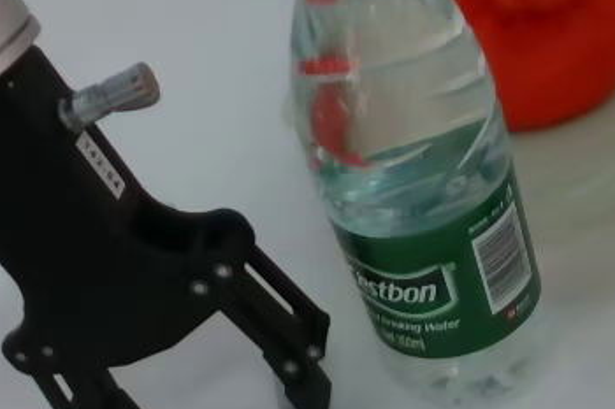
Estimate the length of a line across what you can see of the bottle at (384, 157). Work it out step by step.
Real size ≈ 5.5 cm
Opposite edges: (313, 178), (504, 124)
Apparent size = √((504 - 313)² + (178 - 124)²) = 198 px
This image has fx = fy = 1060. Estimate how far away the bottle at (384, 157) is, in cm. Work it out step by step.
Depth = focal length · real size / apparent size = 1060 · 5.5 / 198 = 29.4 cm
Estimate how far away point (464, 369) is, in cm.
33.3
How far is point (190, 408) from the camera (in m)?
0.394
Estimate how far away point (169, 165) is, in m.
0.519
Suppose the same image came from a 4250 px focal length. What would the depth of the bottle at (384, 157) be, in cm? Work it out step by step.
Depth = focal length · real size / apparent size = 4250 · 5.5 / 198 = 118.1 cm
